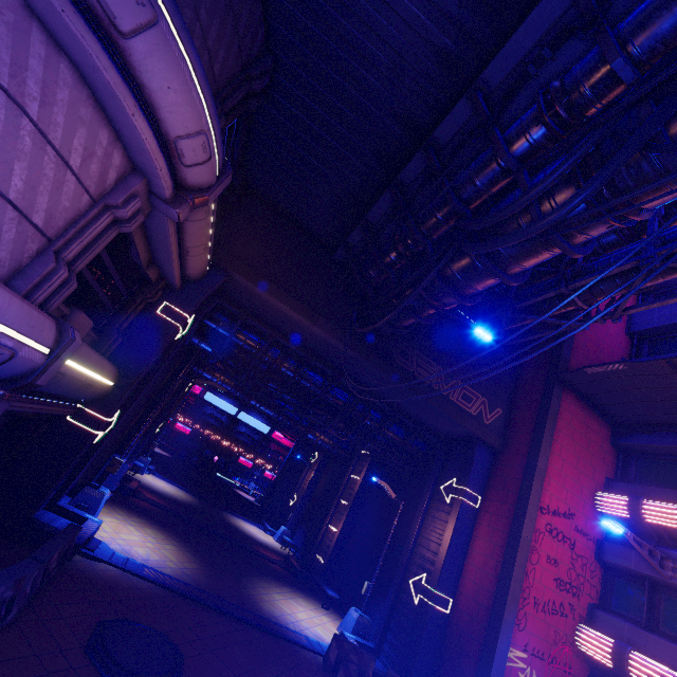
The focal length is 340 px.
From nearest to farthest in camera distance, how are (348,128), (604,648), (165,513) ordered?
(348,128) → (604,648) → (165,513)

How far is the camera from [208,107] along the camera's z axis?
6039mm

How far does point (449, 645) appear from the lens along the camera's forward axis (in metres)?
11.8

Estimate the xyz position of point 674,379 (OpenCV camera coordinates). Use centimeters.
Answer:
(1123, 136, 1132)

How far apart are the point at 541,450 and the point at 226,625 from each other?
477 inches

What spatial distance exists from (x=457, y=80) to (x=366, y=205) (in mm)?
4447

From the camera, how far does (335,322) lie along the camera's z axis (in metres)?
13.1

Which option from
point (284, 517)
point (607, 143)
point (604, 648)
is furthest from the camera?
point (284, 517)

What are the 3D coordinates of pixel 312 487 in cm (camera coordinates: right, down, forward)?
(-218, 1249, 2844)

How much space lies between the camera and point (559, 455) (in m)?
13.4

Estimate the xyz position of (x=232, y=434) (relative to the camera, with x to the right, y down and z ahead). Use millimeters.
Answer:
(-14133, 12727, 45000)

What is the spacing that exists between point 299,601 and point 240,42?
20032 millimetres

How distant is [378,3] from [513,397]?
49.3 feet

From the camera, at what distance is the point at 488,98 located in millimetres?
6938

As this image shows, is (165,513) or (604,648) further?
(165,513)

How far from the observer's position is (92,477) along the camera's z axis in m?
16.1

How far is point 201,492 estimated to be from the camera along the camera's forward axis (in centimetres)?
2875

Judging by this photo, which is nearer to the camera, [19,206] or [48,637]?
[19,206]

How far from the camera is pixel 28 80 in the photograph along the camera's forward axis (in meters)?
4.51

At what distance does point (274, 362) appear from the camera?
1580cm

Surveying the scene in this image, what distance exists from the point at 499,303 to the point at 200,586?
16.1 metres

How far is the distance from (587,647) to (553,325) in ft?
40.1
